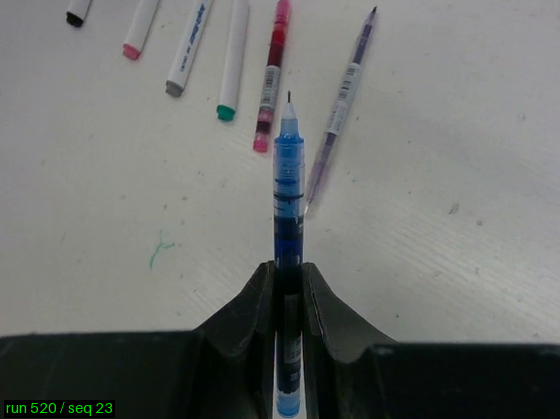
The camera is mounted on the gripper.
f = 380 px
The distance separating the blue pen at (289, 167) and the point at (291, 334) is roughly 2.3 inches.
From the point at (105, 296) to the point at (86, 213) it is 2.5 inches.
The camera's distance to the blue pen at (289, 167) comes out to 4.4 inches.
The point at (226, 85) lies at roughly 10.4 inches from the camera.
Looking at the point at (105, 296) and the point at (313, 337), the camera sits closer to the point at (313, 337).
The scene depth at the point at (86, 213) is 11.2 inches.
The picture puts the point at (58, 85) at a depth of 12.6 inches.
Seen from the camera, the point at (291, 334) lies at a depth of 5.1 inches.
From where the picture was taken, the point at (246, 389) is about 2.4 inches away.
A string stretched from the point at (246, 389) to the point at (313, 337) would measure 0.9 inches.
